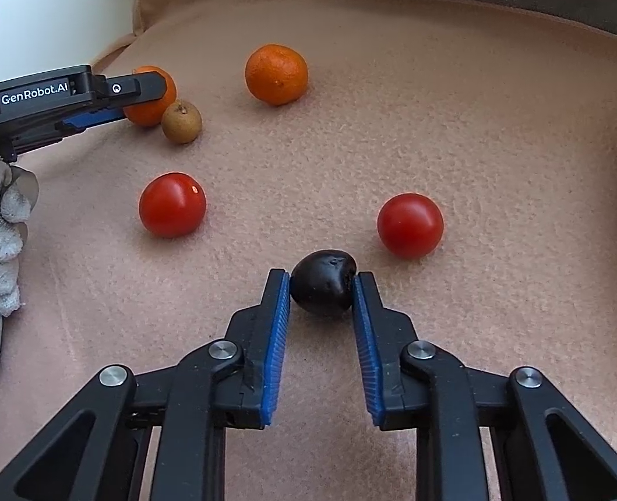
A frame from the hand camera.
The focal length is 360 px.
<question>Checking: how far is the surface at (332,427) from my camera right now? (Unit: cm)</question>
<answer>11.1 centimeters</answer>
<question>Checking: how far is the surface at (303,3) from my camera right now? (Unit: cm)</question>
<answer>24.5 centimeters</answer>
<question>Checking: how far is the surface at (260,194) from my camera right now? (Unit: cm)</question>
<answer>16.8 centimeters</answer>
